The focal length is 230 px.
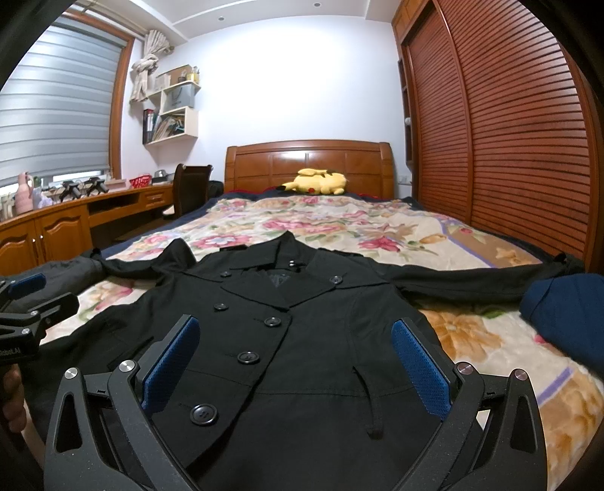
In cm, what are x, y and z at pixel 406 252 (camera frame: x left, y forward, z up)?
(-29.9, 57.5, -0.3)

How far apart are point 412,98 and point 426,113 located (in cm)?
21.7

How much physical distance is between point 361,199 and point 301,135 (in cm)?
79.8

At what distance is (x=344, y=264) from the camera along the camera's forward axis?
18.25 inches

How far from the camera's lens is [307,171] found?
168.3cm

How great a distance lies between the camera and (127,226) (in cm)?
133.8

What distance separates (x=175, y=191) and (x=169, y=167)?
1.080 metres

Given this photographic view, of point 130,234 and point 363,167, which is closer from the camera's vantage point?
point 130,234

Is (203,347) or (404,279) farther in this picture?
(404,279)

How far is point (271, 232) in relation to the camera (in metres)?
0.859

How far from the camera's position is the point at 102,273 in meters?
0.446

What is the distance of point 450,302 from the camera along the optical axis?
314 millimetres

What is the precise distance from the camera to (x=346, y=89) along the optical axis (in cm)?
166.7

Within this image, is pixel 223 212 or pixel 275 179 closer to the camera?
pixel 223 212

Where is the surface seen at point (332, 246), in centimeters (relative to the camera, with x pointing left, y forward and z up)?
(-10.7, 65.5, 1.3)

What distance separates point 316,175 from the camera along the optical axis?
1684 mm

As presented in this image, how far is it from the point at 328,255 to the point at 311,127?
1.700 m

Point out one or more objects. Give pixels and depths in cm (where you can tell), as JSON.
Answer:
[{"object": "black double-breasted coat", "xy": [302, 332], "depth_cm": 28.4}, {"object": "folded dark blue garment", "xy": [566, 314]}]
